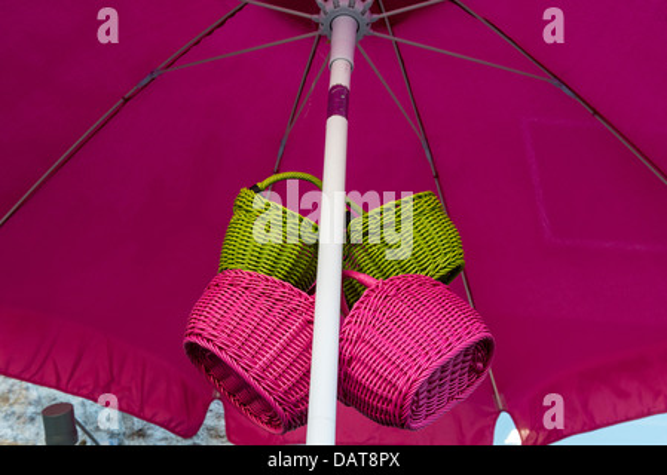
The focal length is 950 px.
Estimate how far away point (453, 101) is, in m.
2.533
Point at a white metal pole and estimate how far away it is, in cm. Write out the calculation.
Pixel: (330, 241)
Endpoints: (318, 443), (342, 15)
Size in the image = √((342 − 318)² + (443 − 15)²) = 429 px
Real size ≈ 84.9 cm
Depth = focal length × real size ÷ size in the image = 950 × 84.9 ÷ 429 = 188.0 cm
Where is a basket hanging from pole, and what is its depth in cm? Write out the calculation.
Pixel: (410, 351)
Endpoints: (352, 405), (462, 300)
Size in the image = √((462 − 352)² + (405 − 300)²) = 152 px
Real size ≈ 28.9 cm
Depth = focal length × real size ÷ size in the image = 950 × 28.9 ÷ 152 = 180.6 cm
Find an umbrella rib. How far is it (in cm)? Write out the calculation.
Pixel: (459, 55)
Endpoints: (369, 31), (551, 80)
Size in the image = √((551 − 369)² + (80 − 31)²) = 188 px
Real size ≈ 45.4 cm
Depth = focal length × real size ÷ size in the image = 950 × 45.4 ÷ 188 = 229.4 cm
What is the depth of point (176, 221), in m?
2.623
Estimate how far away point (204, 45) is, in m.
2.439
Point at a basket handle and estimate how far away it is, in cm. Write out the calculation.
Pixel: (300, 177)
Endpoints: (251, 186), (363, 210)
Size in the image = √((363 − 251)² + (210 − 186)²) = 115 px
Real size ≈ 23.7 cm
Depth = focal length × real size ÷ size in the image = 950 × 23.7 ÷ 115 = 195.8 cm
